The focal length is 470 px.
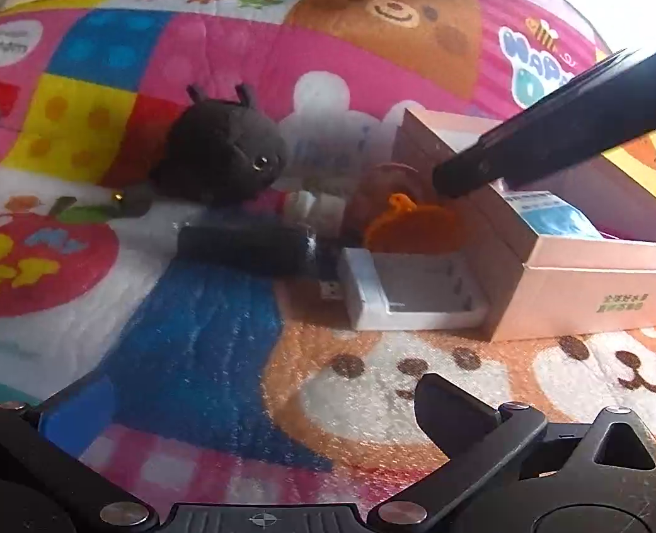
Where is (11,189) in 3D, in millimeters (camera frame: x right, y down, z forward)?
(-242, -60, 300)

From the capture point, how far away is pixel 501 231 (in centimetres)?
23.6

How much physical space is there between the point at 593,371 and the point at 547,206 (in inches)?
4.51

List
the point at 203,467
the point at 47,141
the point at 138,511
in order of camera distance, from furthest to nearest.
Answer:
1. the point at 47,141
2. the point at 203,467
3. the point at 138,511

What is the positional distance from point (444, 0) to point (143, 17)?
0.304m

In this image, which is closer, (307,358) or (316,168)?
(307,358)

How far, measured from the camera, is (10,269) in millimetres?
223

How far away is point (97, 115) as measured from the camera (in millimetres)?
344

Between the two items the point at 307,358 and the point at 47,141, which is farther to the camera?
the point at 47,141

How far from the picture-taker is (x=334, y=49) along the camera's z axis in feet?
1.229

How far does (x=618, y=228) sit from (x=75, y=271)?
1.370 ft

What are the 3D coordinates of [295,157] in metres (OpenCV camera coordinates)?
(-0.025, -0.089, 0.378)

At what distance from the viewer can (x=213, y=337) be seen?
0.704ft

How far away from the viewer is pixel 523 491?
0.067 m

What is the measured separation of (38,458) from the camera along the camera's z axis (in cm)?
6.6

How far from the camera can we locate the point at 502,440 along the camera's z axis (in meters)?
0.084

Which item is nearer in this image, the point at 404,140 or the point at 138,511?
the point at 138,511

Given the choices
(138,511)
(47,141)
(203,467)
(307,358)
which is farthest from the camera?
(47,141)

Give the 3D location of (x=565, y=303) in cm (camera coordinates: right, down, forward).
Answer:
(13.4, 2.1, 24.0)

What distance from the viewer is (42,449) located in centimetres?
7.0

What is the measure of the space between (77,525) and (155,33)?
1.301 feet

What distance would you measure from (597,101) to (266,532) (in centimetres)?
12.5

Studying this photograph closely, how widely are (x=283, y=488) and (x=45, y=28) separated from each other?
43.3 cm
